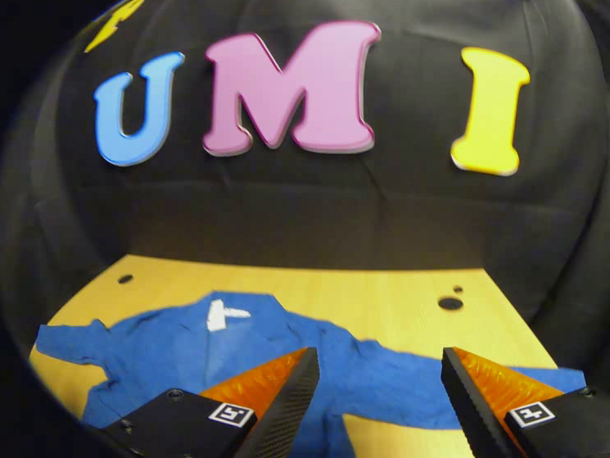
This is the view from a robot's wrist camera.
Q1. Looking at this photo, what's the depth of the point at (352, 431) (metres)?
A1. ~0.221 metres

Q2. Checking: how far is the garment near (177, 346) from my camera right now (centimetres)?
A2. ~36.9 centimetres

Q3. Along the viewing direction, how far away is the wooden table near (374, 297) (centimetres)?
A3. ~51.2 centimetres

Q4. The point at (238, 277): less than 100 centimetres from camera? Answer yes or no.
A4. yes

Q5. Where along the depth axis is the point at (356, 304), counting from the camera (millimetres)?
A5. ~495 millimetres

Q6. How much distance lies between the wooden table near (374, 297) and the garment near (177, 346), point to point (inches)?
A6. ~16.1 inches

